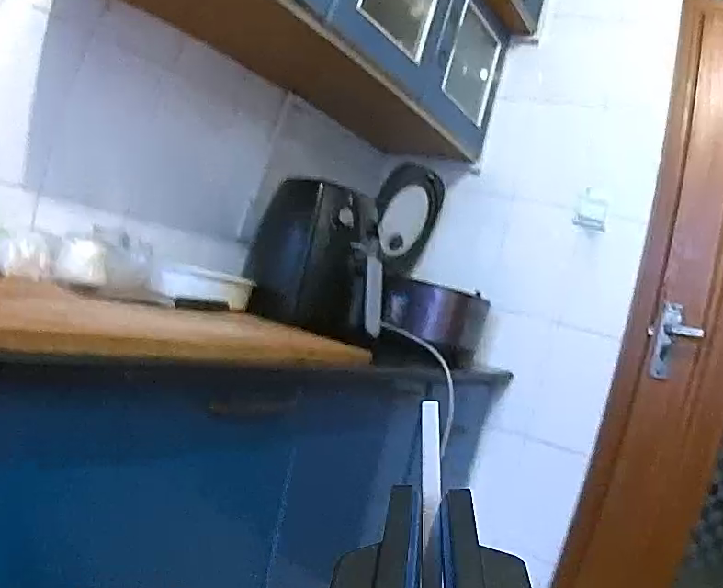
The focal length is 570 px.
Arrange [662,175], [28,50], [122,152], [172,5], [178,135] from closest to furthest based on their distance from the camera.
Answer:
1. [28,50]
2. [172,5]
3. [122,152]
4. [178,135]
5. [662,175]

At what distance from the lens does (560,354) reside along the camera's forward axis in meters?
1.337

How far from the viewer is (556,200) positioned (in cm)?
139.6

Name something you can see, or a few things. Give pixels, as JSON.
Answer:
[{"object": "wooden cutting board", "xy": [128, 316]}, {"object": "thin white utensil", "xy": [431, 463]}]

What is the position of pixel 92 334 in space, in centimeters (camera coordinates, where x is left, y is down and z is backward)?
(24.0, 3.0, -46.4)

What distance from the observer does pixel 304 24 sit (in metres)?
0.904

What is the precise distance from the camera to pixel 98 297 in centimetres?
72.0

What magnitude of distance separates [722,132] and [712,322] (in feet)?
1.591

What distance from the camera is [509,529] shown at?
1.335 m

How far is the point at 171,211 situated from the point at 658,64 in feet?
4.140

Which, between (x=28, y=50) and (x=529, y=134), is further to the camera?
(x=529, y=134)

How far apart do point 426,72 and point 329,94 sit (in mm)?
225

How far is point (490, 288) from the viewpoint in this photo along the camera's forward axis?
1.459m

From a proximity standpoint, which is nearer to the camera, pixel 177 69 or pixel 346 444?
pixel 346 444

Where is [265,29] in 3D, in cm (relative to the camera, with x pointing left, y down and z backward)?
(18.8, -48.7, -95.7)

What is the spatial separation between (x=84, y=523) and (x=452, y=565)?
533mm

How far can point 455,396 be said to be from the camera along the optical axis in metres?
1.206

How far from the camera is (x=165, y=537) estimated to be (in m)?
0.585
